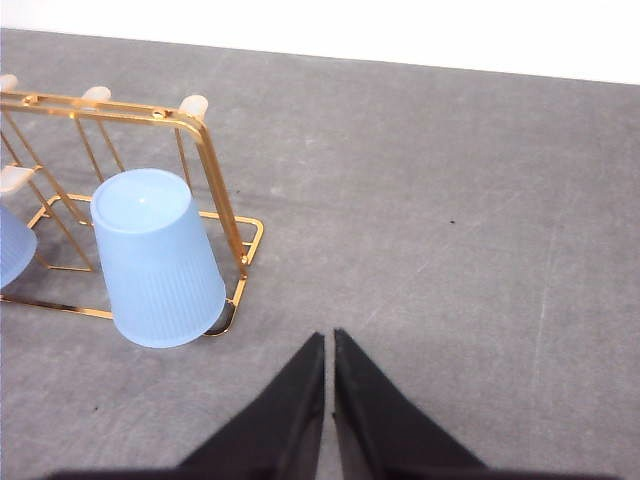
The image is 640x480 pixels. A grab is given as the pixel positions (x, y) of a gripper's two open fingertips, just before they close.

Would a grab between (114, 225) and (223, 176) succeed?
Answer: No

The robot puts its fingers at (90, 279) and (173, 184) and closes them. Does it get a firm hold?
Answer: No

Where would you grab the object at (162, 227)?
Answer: [[89, 264], [208, 208]]

